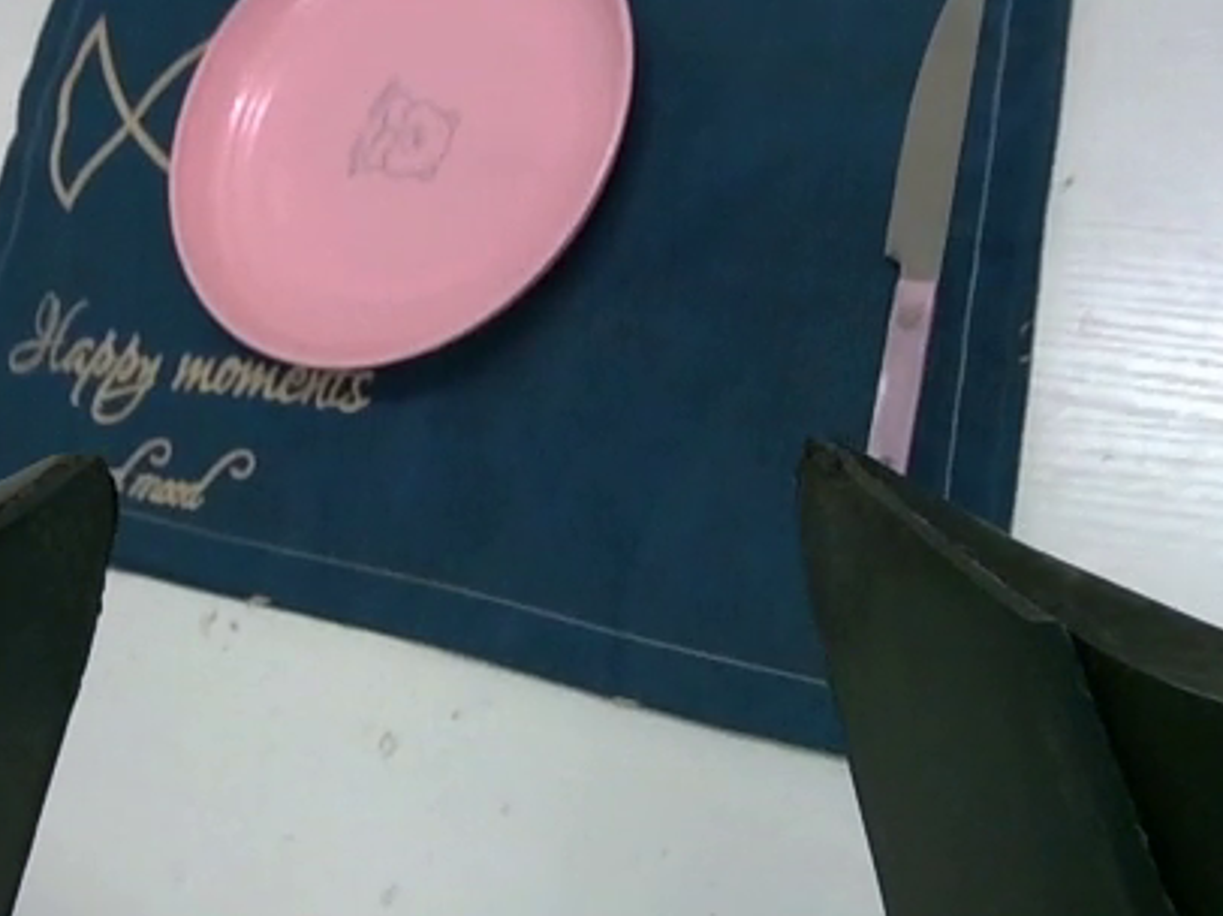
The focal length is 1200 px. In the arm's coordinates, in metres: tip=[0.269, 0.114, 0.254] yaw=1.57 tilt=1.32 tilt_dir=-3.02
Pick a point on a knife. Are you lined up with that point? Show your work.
Knife: pixel (941, 100)
Going straight down, the gripper lands at: (836, 680)
Gap right in the picture ≈ 0.056 m
Gap up in the picture ≈ 0.172 m
Picture right, in the arm's axes = (cos(yaw), sin(yaw)) = (cos(1.57), sin(1.57)) = (0.001, 1.000)
Picture up, in the arm's axes = (-sin(yaw), cos(yaw)) = (-1.000, 0.001)
Move = gap right × picture right + gap up × picture up = 0.056 × (0.001, 1.000) + 0.172 × (-1.000, 0.001) = (-0.172, 0.056) m
Target = tip + move = (0.269, 0.114) + (-0.172, 0.056) = (0.097, 0.170) m
Length of the move = √((-0.172)² + 0.056²) = 0.181 m
Lined up (within 0.02 m)? 0.181 ≥ 0.02, so no
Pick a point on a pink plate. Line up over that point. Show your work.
Pink plate: pixel (405, 112)
Going straight down, the gripper lands at: (836, 680)
Gap right in the picture ≈ -0.136 m
Gap up in the picture ≈ 0.221 m
Picture right, in the arm's axes = (cos(yaw), sin(yaw)) = (cos(1.57), sin(1.57)) = (0.001, 1.000)
Picture up, in the arm's axes = (-sin(yaw), cos(yaw)) = (-1.000, 0.001)
Move = gap right × picture right + gap up × picture up = -0.136 × (0.001, 1.000) + 0.221 × (-1.000, 0.001) = (-0.221, -0.136) m
Target = tip + move = (0.269, 0.114) + (-0.221, -0.136) = (0.048, -0.022) m
Length of the move = √((-0.221)² + (-0.136)²) = 0.259 m
Lined up already (within 0.02 m)? 0.259 ≥ 0.02, so no
